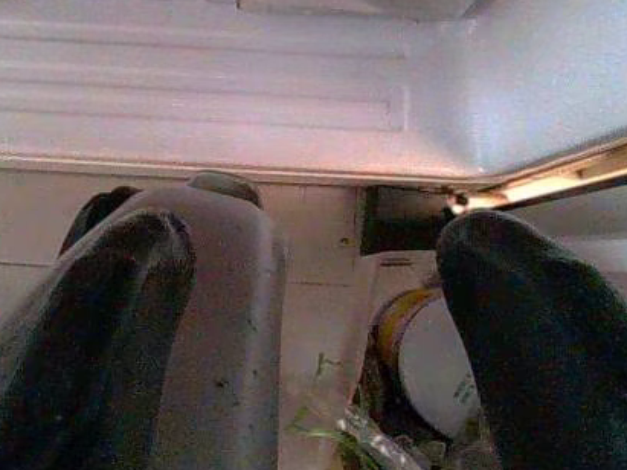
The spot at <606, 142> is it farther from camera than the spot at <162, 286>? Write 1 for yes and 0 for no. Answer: 1
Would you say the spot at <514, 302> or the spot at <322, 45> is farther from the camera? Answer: the spot at <322, 45>
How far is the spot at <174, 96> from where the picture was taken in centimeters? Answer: around 44 centimeters
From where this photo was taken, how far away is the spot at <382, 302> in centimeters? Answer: around 55 centimeters
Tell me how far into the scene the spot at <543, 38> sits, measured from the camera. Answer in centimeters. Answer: around 38 centimeters
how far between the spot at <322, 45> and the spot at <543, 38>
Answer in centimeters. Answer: around 15 centimeters
